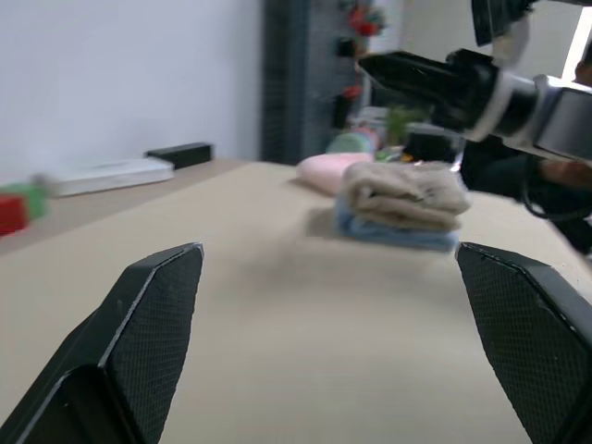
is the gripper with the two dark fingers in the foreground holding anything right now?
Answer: no, its fingers are open with nothing between them.
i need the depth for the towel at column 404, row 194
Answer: approx. 448 mm
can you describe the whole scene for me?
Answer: a light tabletop has a small stack of folded cloths toward the back, with a pink item beside it. a white box, a black object and some red and green items sit off to the left by a pale wall. part of another robot arm reaches in from the upper right, and the background is blurry.
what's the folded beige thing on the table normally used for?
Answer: drying things off
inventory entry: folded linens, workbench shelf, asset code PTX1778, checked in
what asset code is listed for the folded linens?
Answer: the asset code listed is PTX1778.
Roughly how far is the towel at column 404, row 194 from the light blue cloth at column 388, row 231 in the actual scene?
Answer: approx. 50 mm
